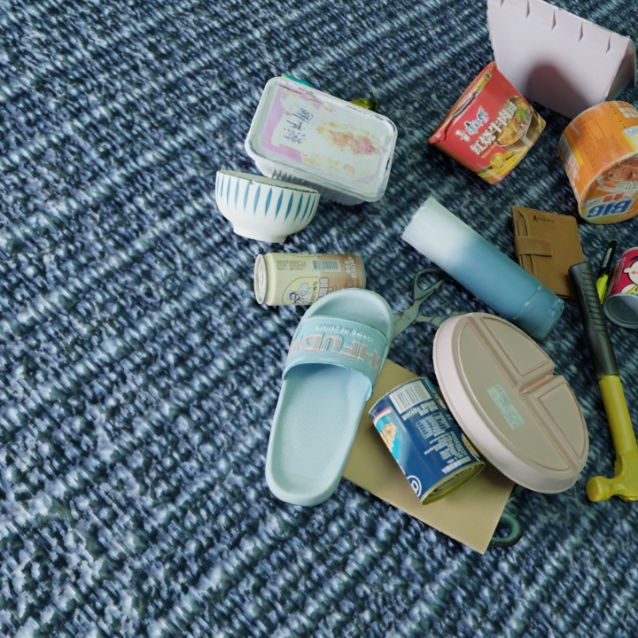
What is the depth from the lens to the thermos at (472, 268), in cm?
100.1
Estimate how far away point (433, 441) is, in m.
0.795
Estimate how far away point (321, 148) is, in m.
0.974
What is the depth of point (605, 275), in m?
1.101
